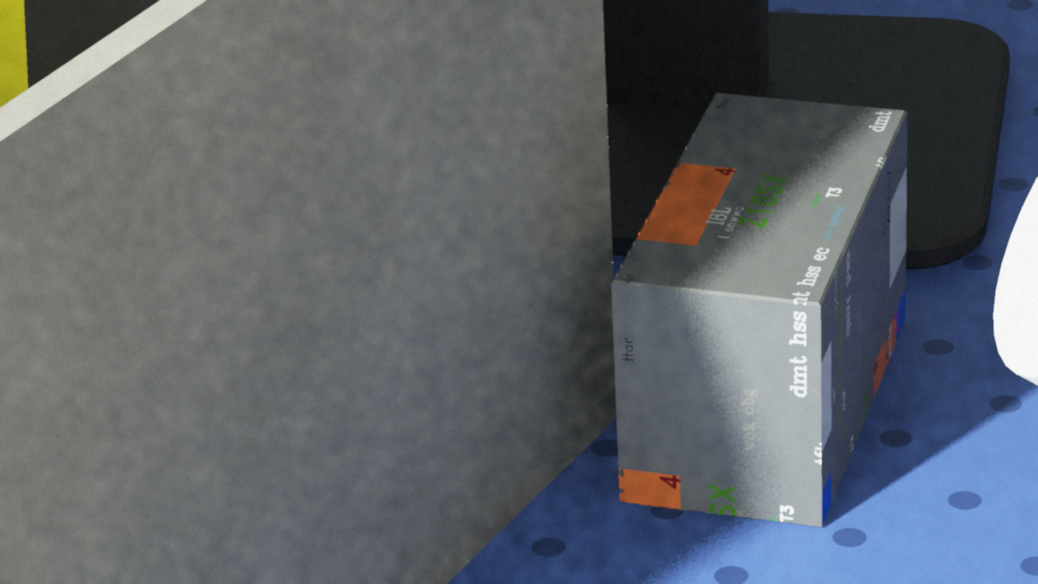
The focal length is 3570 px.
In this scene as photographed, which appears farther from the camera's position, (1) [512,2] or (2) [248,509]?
(1) [512,2]

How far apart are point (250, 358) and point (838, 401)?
210mm

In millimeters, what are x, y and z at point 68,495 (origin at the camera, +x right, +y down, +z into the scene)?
(-106, 48, 840)

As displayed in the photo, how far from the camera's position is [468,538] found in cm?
102.1

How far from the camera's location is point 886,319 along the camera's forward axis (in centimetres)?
109.6

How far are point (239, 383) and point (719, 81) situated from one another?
1.247 ft

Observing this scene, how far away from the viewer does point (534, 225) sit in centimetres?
101.3

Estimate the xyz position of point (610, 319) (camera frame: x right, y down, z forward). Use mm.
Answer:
(27, 8, 1069)

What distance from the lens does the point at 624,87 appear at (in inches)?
48.93

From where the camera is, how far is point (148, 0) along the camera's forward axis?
1.097 metres

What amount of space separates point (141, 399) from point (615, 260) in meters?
0.339

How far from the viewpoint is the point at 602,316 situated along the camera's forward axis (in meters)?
1.063

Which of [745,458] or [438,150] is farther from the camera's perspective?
[745,458]

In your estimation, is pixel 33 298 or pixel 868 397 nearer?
pixel 33 298

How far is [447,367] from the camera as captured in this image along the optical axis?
987 mm

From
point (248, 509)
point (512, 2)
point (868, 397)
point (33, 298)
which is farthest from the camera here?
point (868, 397)

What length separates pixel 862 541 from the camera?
1024 millimetres

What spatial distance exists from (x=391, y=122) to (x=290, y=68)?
5.5 centimetres

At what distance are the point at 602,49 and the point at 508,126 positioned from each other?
5.2 centimetres

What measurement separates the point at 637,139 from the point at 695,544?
0.762 ft

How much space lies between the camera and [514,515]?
1.043 metres

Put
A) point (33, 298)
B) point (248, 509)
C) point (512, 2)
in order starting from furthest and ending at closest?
point (512, 2) → point (248, 509) → point (33, 298)

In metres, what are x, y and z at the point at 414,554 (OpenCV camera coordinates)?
(-0.029, 0.073, 0.995)
